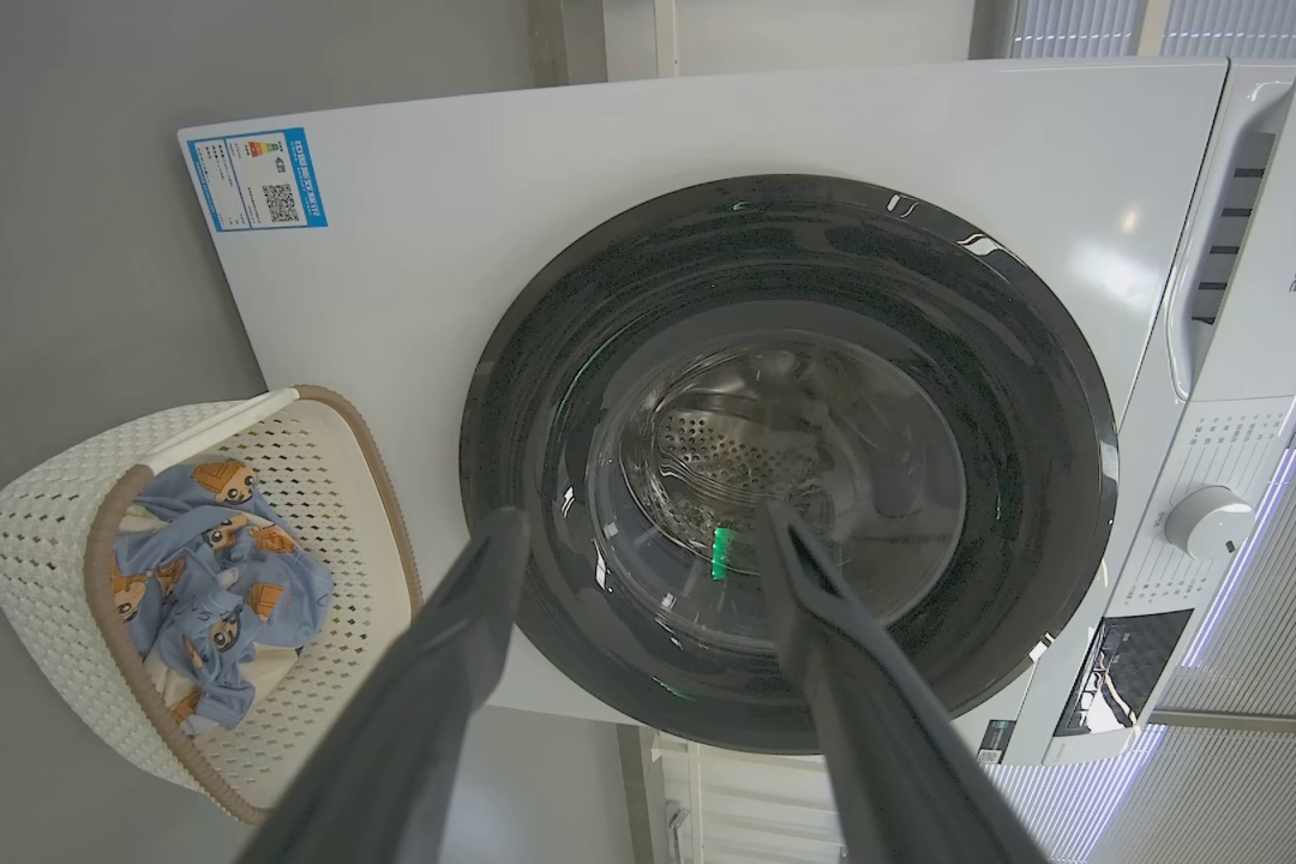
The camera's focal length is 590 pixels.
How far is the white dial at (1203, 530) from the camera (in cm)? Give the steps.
Physical span: about 4.9 cm
Edges: (1186, 552), (1233, 493)
Span in the image = sqrt((1233 - 1186)^2 + (552 - 493)^2) = 75 px
Distance = focal length * physical span / span in the image = 590 * 4.9 / 75 = 38.5 cm
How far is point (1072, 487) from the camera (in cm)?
35.4
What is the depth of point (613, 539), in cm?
47.2
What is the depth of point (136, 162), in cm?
36.6
